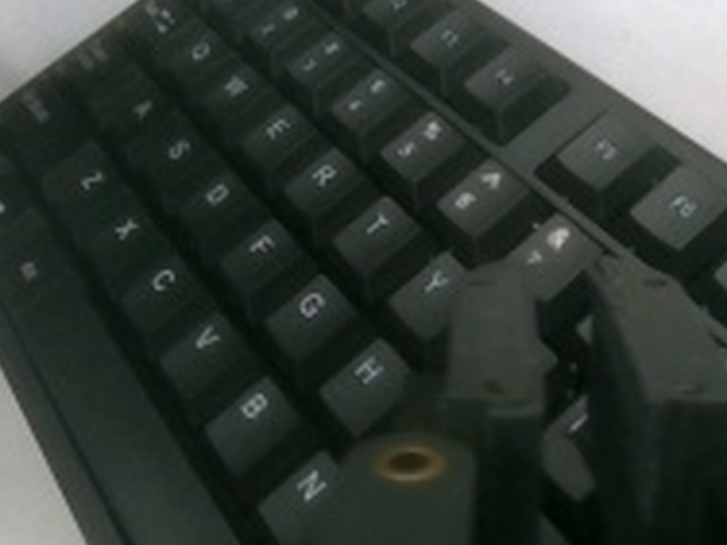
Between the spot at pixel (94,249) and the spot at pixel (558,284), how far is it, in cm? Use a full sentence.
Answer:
The vector from the spot at pixel (558,284) to the spot at pixel (94,249) has a length of 10.0 cm.
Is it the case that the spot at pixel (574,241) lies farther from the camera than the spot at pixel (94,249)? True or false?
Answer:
false
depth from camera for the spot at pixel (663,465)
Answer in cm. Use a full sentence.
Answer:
Along the camera's viewing axis, the spot at pixel (663,465) is 7.2 cm out.
